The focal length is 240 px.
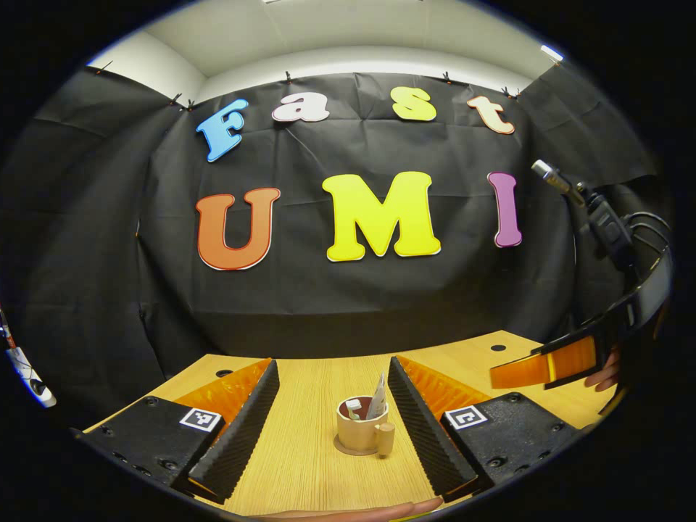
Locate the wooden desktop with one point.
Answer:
[309,471]

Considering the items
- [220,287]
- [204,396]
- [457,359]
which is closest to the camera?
[204,396]

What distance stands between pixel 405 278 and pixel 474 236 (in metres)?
0.28

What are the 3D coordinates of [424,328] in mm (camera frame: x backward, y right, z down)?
(-651, 235, 229)

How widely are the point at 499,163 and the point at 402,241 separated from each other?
1.771 feet

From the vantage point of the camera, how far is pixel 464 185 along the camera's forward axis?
0.66 metres

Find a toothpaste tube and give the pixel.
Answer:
[377, 399]

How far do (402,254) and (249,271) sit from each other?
441mm

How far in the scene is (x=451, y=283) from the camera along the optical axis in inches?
25.81

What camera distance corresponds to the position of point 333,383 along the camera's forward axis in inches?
18.45

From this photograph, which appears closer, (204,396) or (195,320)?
(204,396)

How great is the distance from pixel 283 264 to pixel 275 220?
5.72 inches

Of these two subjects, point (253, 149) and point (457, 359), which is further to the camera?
point (253, 149)

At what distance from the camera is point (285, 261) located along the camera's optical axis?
62.8 centimetres

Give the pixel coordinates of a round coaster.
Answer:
(344, 449)

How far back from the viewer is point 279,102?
26.12 inches

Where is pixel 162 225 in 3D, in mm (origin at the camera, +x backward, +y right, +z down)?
(-536, -565, -129)

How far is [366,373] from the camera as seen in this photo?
1.706 feet

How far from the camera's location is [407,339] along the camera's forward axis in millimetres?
647

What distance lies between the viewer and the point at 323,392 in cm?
42.7
